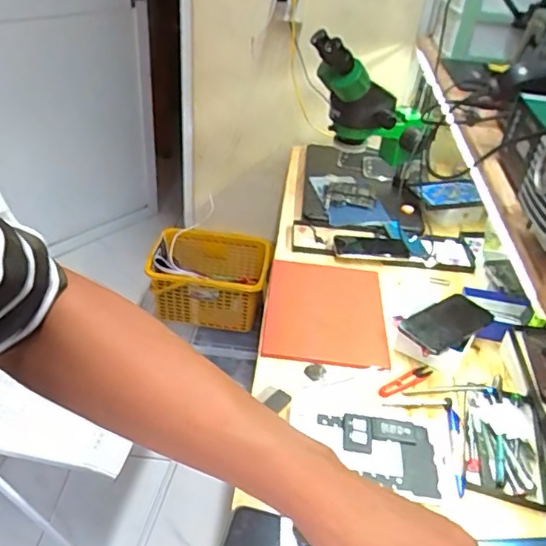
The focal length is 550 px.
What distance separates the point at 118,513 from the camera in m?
1.262

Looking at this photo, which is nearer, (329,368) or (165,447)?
(165,447)

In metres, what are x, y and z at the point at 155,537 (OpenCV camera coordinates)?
(-0.265, 0.599, 1.234)

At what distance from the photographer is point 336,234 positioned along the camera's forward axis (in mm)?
1040

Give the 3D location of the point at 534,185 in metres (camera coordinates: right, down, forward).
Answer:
(0.238, -0.080, 0.495)

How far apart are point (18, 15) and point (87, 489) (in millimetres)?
1224

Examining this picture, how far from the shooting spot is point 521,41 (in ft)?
2.495

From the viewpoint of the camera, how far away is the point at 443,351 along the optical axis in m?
0.746

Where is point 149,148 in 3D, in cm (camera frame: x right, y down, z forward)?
(-48.9, -49.2, 215.3)

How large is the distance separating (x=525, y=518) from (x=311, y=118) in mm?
954

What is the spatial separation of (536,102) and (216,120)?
90.5cm

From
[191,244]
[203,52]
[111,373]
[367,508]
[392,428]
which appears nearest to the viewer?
[367,508]

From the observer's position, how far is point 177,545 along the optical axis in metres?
1.231

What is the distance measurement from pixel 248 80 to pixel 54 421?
2.668ft

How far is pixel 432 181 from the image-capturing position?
3.726 feet

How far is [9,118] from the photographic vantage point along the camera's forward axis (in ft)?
5.408

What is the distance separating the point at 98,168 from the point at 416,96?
1264 mm

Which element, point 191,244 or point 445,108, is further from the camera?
point 191,244

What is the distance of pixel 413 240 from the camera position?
102.4 cm

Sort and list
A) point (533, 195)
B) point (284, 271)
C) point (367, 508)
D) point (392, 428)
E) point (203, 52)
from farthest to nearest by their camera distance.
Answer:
point (203, 52) → point (284, 271) → point (392, 428) → point (533, 195) → point (367, 508)

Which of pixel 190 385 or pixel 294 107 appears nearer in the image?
pixel 190 385

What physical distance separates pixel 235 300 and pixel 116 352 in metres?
1.171

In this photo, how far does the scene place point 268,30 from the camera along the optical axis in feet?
3.851
